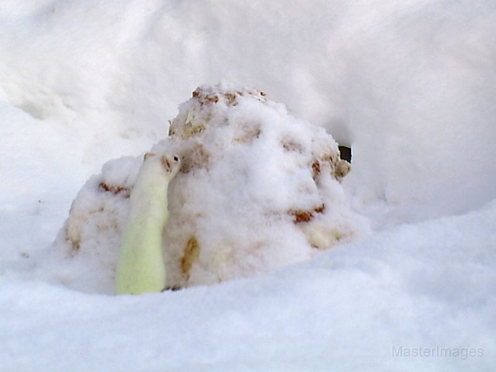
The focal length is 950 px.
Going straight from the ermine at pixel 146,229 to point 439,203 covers seventy-one centimetres.
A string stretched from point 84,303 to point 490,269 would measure forty-seven centimetres.
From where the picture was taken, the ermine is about one hundred forty-two centimetres away.
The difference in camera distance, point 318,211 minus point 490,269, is forty-five centimetres.
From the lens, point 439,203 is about one hundred eighty-eight centimetres away.
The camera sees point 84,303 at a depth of one hundred ten centimetres.
